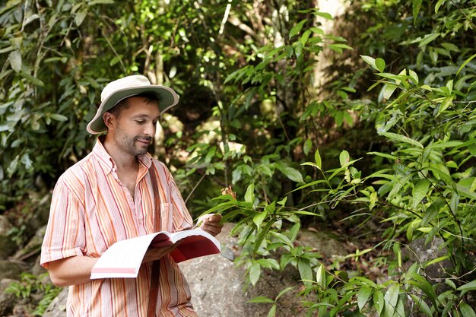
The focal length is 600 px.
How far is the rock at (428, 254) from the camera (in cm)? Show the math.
Endpoints: (403, 264), (452, 264)
True span: about 30.5 cm
Span in pixels = 452 - 403 = 49 px
Depth = focal length * true span / span in pixels = 600 * 30.5 / 49 = 373.5 cm
